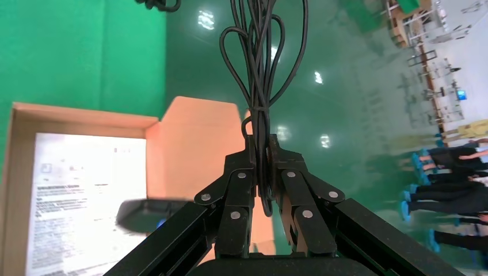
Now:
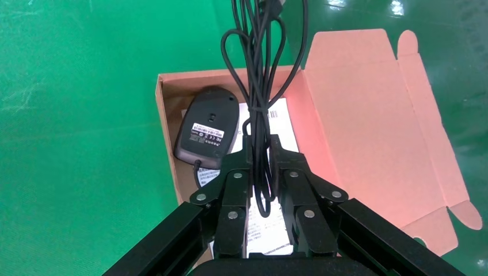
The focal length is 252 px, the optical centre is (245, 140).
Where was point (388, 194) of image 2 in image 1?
hidden
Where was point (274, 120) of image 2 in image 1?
[129, 156]
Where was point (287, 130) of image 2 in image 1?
[139, 165]
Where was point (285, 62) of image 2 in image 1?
[155, 110]
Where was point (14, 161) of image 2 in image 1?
out of view
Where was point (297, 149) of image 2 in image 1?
[144, 183]
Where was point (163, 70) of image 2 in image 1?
[27, 95]
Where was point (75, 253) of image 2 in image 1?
out of view
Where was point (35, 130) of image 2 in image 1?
out of view
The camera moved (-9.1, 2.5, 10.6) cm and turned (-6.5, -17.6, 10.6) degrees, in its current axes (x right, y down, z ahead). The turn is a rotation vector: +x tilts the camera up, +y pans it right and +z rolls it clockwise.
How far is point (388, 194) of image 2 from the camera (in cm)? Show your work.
In image 1: hidden, so can't triangulate
Depth by eye ≈ 31.2 cm
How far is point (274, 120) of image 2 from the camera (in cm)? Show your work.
In image 1: (129, 156)
Lens distortion: small
Without the rotation = (129, 156) rotated by (6.5, 17.6, -10.6) degrees = (215, 140)
Shift in x = 215 - 274 = -59 px
Pixels from centre = 215 - 245 = -30 px
Depth = (focal length × move right - pixels from centre × move ahead) / shift = (252 × (-9.1) - (-30) × 10.6) / (-59) = (-2293.2 - (-318)) / (-59) = -1975.2 / (-59) = 33.5 cm
